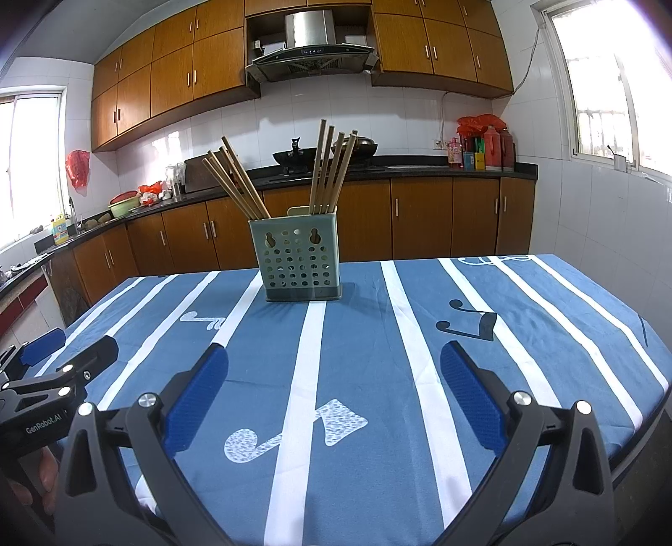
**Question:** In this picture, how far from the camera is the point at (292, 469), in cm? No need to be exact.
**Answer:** 17

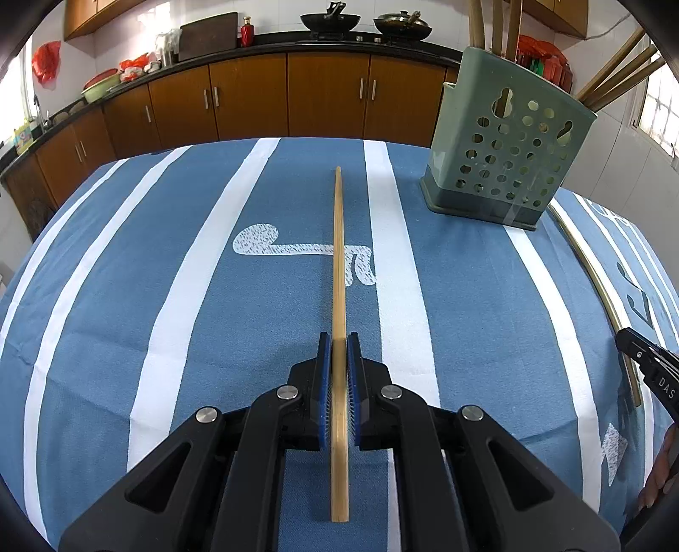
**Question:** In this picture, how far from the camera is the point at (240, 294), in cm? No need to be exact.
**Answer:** 15

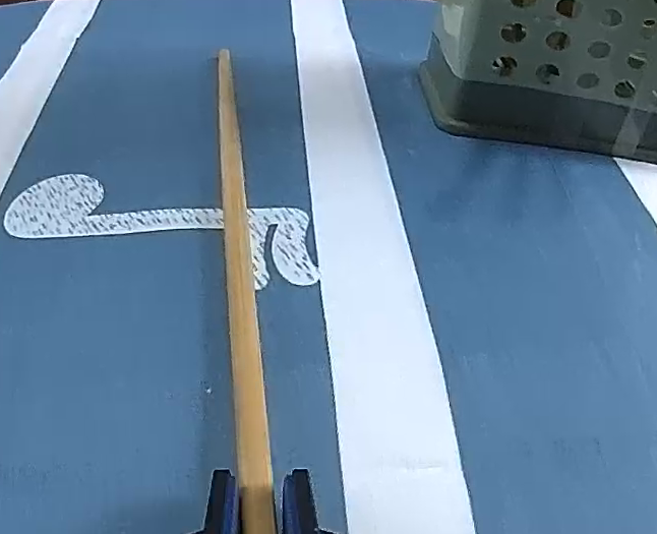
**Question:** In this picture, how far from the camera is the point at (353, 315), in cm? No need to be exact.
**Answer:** 17

